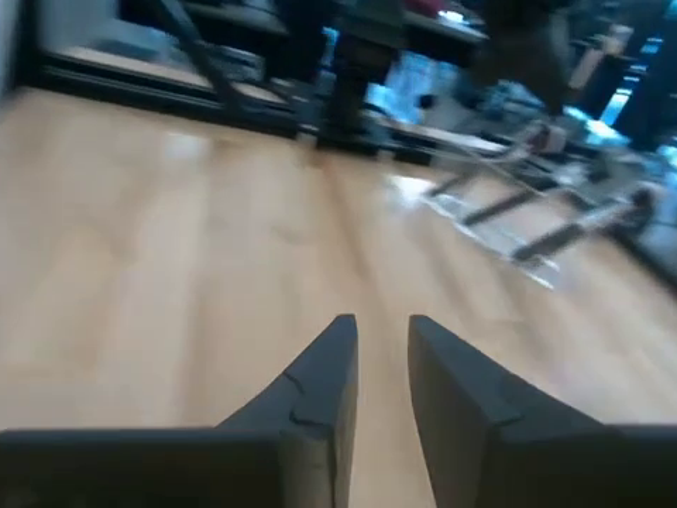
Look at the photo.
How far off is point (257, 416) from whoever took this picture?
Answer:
6.1 centimeters
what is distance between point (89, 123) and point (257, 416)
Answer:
48.9 centimeters
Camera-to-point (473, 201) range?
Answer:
55.0 centimeters
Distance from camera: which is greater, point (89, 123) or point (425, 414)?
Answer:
point (89, 123)
